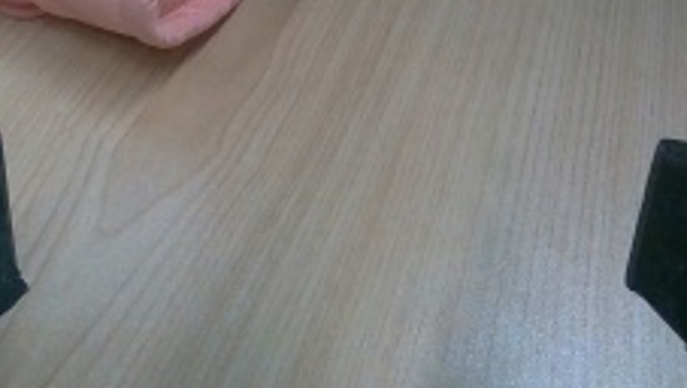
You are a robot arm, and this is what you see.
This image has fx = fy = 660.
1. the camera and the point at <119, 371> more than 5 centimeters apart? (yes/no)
yes
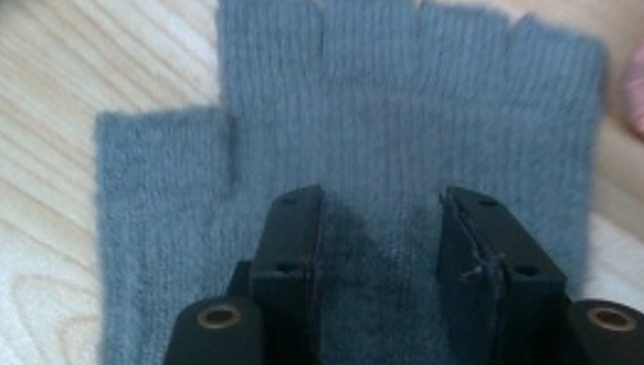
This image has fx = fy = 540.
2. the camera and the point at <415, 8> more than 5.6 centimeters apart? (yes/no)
yes
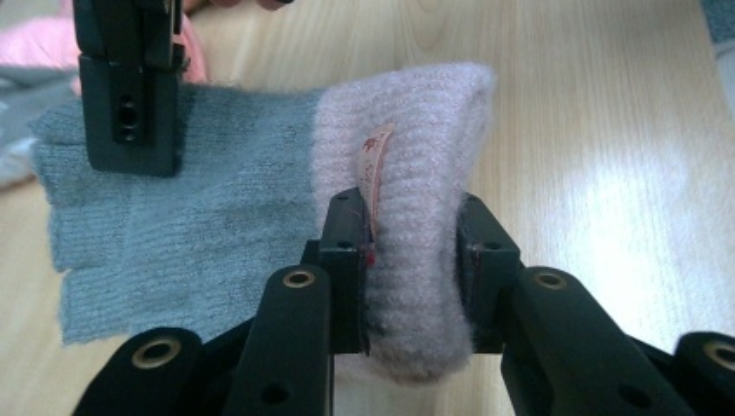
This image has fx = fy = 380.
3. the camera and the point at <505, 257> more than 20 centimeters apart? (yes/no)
no
